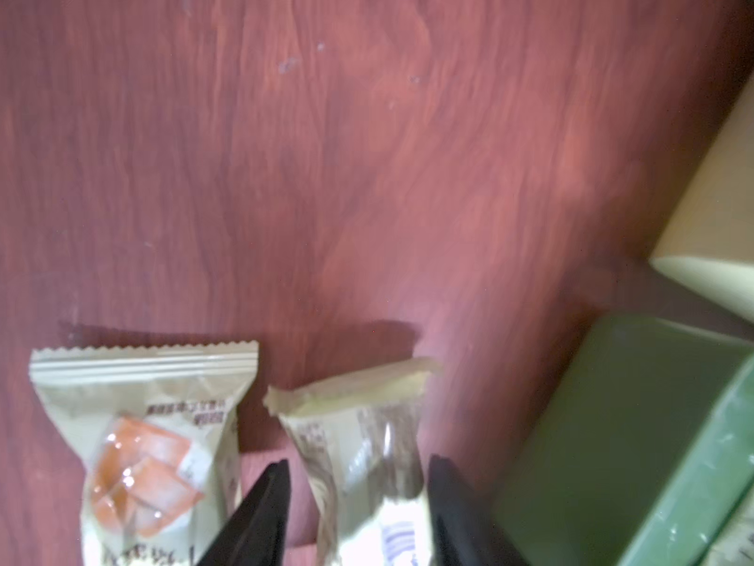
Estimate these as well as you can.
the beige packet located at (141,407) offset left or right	left: 6.0 cm
